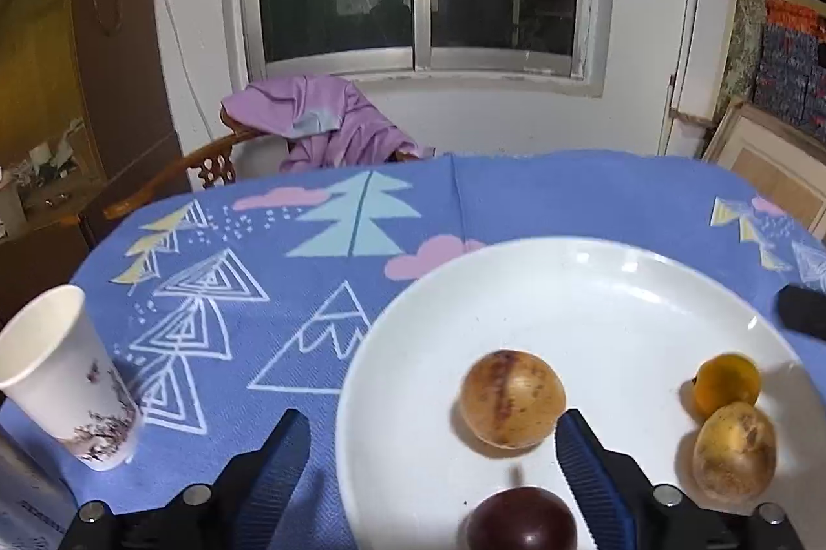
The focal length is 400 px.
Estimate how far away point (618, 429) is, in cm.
17.5
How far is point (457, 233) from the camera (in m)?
0.30
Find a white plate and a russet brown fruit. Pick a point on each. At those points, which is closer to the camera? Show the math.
White plate: pixel (600, 290), depth ≈ 23.7 cm
Russet brown fruit: pixel (512, 399), depth ≈ 14.4 cm
Depths: 14.4 < 23.7
Answer: russet brown fruit
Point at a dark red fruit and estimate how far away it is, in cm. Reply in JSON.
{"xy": [522, 538], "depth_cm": 10.7}
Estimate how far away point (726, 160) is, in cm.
104.4
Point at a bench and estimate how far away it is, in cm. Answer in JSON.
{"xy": [503, 199], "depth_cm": 34.5}
